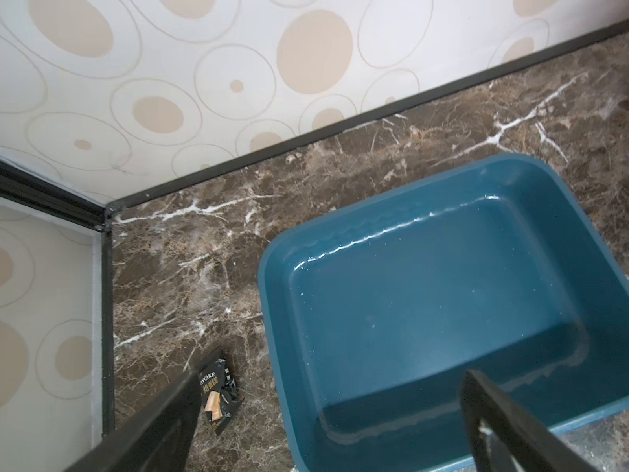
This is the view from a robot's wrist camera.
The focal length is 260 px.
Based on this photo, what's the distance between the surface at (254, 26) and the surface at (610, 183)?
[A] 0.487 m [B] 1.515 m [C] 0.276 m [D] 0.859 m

A

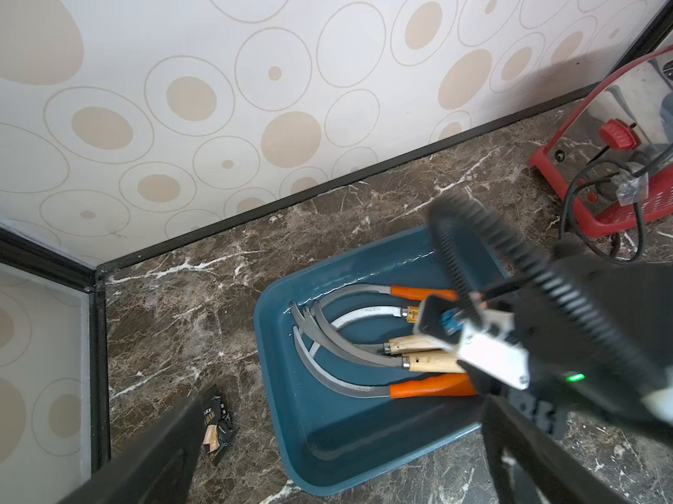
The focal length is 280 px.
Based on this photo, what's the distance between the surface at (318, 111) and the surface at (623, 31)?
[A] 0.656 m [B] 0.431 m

A

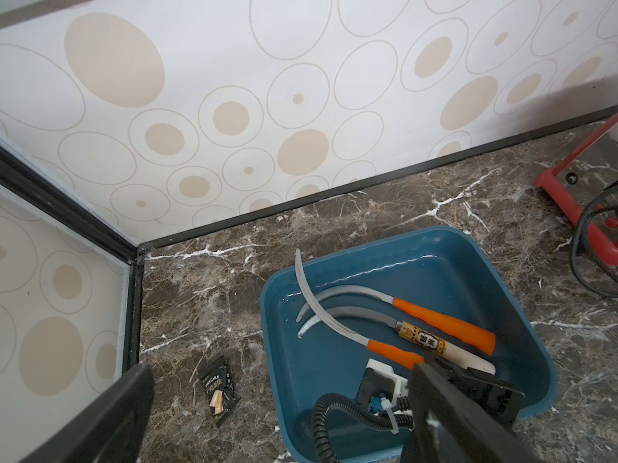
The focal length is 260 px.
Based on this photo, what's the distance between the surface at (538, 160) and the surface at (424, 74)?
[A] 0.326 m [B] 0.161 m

A

